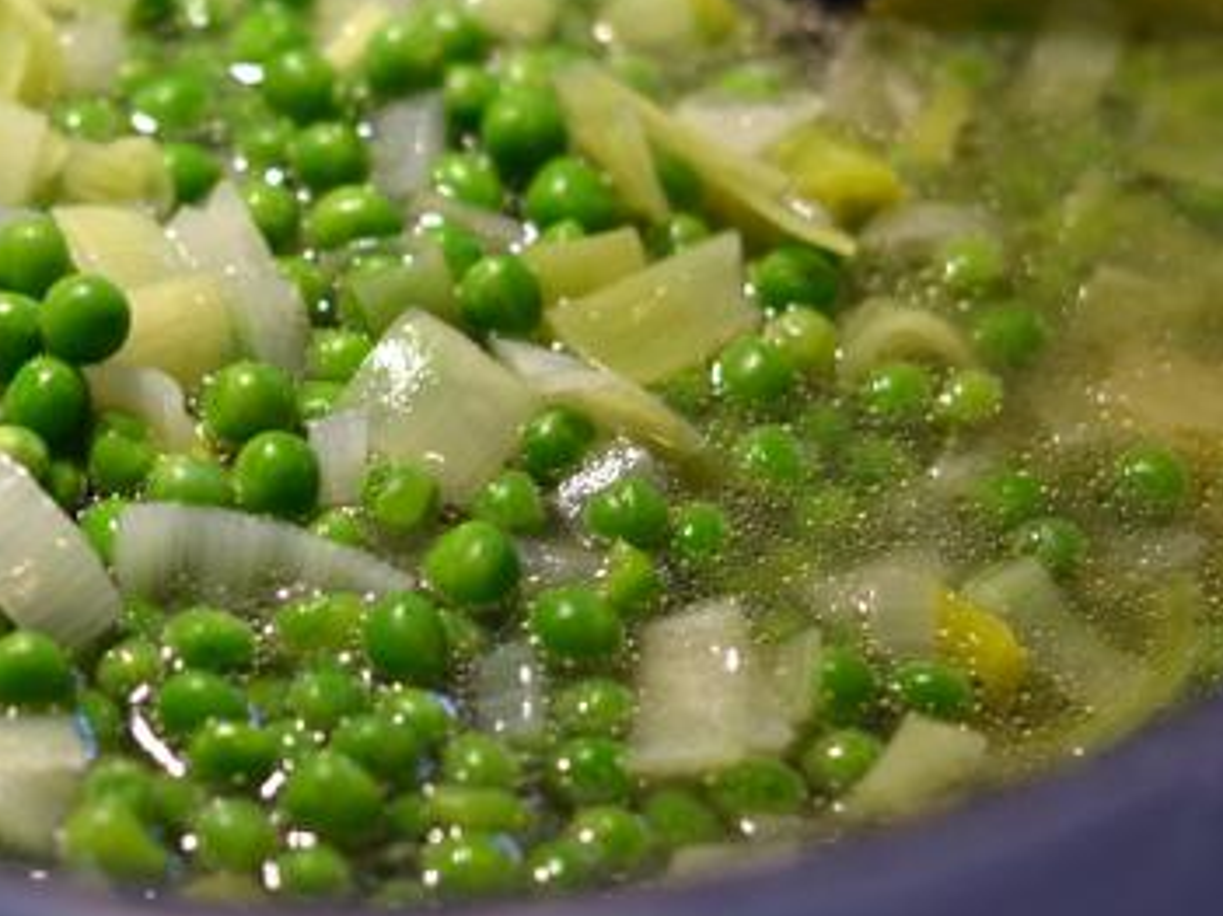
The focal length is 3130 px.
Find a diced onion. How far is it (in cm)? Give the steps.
Pixel: (235, 557)
Edges: (117, 543), (414, 582)
Apparent span = √((414 − 117)² + (582 − 543)²) = 300 px
Real span ≈ 2.7 cm
Distance from the camera = focal length × real span ÷ apparent span = 3130 × 2.7 ÷ 300 = 28.2 cm
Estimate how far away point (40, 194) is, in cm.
32.3
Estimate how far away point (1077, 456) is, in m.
0.301
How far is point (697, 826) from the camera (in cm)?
26.4
